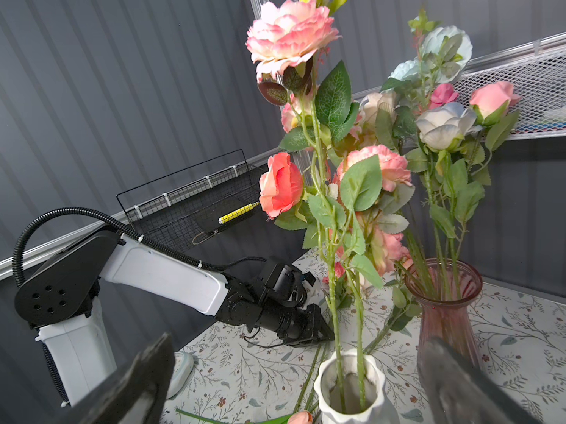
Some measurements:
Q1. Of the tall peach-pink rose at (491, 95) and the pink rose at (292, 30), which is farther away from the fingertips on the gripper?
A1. tall peach-pink rose

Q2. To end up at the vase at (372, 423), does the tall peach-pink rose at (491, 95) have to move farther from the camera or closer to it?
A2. closer

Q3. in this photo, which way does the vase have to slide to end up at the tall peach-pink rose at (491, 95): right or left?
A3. right

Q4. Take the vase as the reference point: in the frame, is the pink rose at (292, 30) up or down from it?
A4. up

